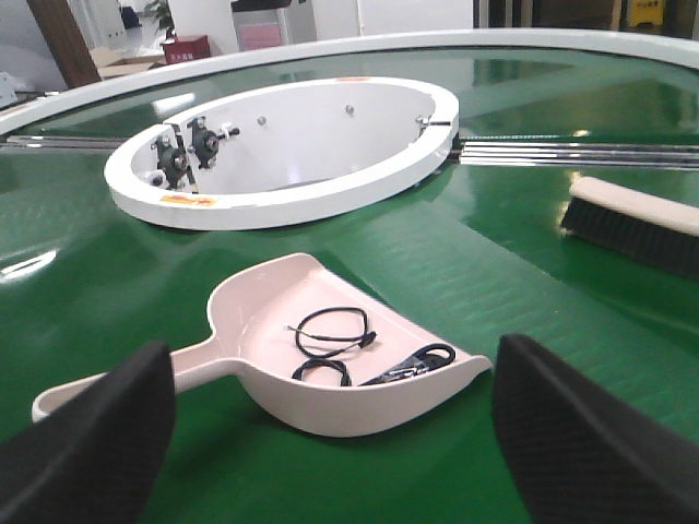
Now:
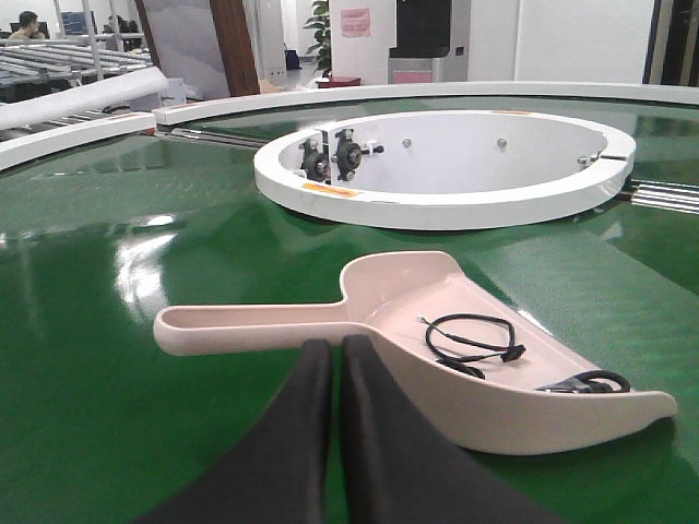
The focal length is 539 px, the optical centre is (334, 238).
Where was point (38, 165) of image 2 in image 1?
out of view
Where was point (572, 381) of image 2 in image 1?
[412, 360]
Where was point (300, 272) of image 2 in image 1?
[173, 293]
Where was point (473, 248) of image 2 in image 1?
[331, 236]
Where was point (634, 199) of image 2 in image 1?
[461, 158]
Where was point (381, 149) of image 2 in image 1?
[237, 130]
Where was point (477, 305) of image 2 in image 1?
[336, 296]
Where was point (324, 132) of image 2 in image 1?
[175, 125]
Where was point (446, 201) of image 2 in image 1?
[300, 195]
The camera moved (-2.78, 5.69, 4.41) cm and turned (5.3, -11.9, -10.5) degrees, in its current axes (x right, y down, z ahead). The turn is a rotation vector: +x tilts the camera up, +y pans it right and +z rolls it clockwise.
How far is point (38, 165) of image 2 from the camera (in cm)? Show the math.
In image 1: out of view, so can't triangulate
Depth: about 104.9 cm
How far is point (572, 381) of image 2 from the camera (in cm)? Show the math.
In image 1: (412, 360)
Lens distortion: small
With the camera's turn undone = (412, 360) rotated by (-5.3, 11.9, 10.5) degrees = (504, 445)
Parallax in x = 504 - 572 = -68 px
Pixels from centre = 504 - 334 = 170 px
Depth = (focal length * move right - pixels from centre * move ahead) / parallax = (539 * (-2.78) - 170 * 4.41) / (-68) = (-1498.42 - 749.7) / (-68) = -2248.12 / (-68) = 33.1 cm
